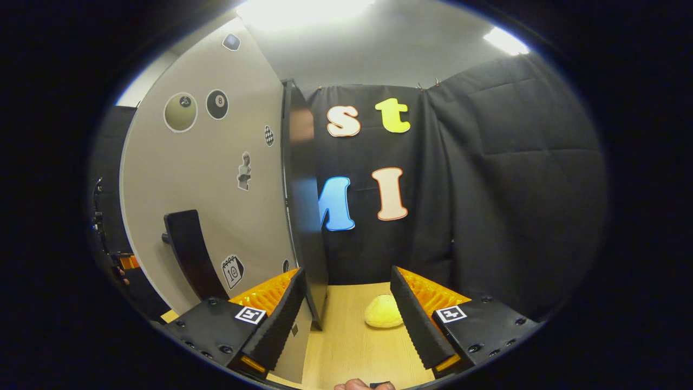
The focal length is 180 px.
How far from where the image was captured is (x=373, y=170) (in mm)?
861

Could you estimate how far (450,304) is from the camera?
7.2 cm

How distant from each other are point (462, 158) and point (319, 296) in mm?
878

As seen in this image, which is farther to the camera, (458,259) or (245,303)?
(458,259)

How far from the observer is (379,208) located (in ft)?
2.841

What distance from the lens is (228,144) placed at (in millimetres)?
173

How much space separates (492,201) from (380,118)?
29.26 inches

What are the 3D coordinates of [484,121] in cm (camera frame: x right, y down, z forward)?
(60.3, -38.7, 50.7)

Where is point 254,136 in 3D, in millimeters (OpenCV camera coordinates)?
(-152, -116, 238)

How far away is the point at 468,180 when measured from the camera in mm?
647

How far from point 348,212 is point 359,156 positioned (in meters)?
0.324

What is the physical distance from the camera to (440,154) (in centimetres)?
81.8

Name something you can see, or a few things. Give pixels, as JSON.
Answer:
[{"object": "dark curved handle", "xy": [189, 253]}]

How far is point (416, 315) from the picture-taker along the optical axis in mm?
73

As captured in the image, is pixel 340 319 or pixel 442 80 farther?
pixel 442 80

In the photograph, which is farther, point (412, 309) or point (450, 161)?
point (450, 161)

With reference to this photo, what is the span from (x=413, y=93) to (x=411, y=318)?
1.229 m

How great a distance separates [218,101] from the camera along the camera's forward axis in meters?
0.135
